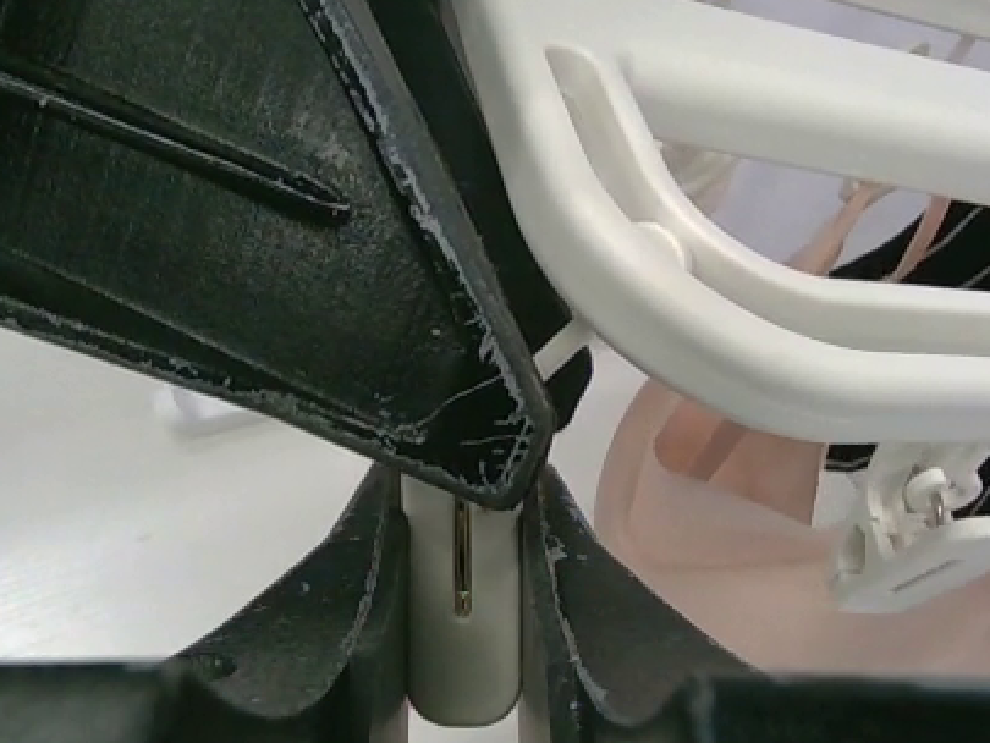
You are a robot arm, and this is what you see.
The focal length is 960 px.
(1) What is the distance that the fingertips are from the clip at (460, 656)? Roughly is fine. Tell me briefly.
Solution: From the end effector fingertips to the clip at (460, 656) it is 0.04 metres.
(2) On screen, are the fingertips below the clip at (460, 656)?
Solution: No.
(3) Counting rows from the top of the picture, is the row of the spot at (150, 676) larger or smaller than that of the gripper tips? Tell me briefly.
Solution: The row number is larger for the spot at (150, 676).
